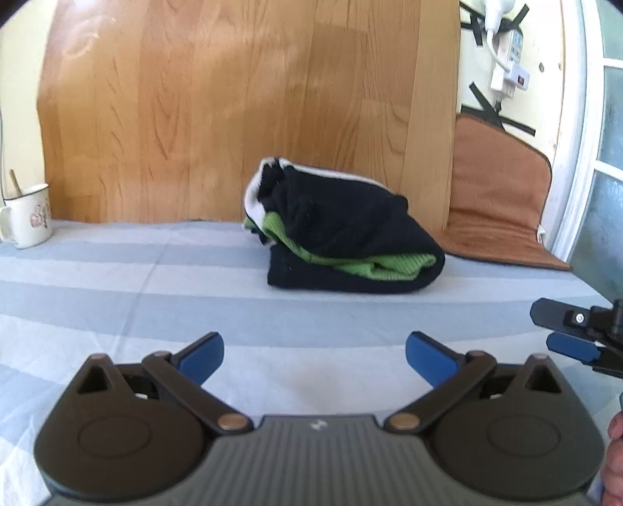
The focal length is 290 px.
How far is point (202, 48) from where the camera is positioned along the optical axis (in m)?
0.31

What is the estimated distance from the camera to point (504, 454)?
0.136 feet

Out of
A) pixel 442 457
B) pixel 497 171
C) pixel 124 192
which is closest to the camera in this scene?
pixel 442 457

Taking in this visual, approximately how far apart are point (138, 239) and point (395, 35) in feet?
1.67

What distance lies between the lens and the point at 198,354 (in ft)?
0.35

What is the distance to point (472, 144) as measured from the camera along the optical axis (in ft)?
1.47

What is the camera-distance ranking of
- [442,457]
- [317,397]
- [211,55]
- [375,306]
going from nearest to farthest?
1. [442,457]
2. [317,397]
3. [375,306]
4. [211,55]

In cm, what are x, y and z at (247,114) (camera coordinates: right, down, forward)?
(-10.8, -23.3, 38.7)

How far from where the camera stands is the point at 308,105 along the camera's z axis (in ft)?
1.30

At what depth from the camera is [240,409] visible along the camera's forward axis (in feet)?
0.51

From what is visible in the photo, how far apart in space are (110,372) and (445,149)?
21.07 inches

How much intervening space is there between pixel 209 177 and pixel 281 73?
19.9cm

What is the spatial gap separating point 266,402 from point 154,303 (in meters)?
0.14

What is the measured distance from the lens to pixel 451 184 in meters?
0.47

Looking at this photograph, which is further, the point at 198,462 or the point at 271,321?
the point at 271,321

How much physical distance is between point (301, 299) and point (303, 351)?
6.6 centimetres

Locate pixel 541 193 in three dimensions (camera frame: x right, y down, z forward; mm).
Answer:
(530, -179, 525)

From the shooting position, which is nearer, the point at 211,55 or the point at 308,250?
the point at 308,250

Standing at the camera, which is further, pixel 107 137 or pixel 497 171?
pixel 497 171

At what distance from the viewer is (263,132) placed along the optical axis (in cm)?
40.7

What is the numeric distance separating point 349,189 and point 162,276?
0.22m

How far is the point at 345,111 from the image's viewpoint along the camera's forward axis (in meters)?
0.41

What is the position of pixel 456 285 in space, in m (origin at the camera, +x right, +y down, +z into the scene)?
(0.166, 0.020, 0.321)
